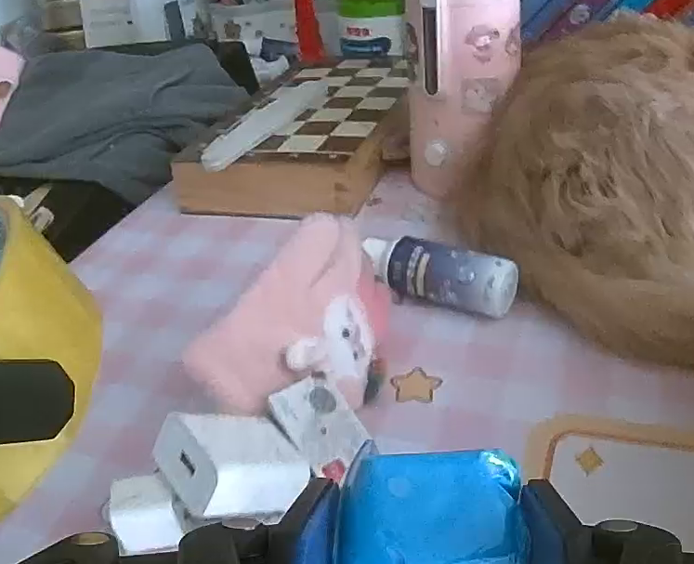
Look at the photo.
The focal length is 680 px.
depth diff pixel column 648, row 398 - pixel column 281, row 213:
-19.0 centimetres.
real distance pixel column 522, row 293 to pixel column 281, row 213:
19.4 centimetres.
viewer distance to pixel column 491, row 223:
41.1 centimetres.
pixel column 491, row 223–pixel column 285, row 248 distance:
14.7 centimetres.
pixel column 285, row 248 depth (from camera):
32.0 centimetres.
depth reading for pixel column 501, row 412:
32.5 centimetres.
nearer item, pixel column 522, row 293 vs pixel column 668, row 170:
Pixel column 668, row 170.
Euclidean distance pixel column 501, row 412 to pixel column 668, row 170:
16.0 centimetres.
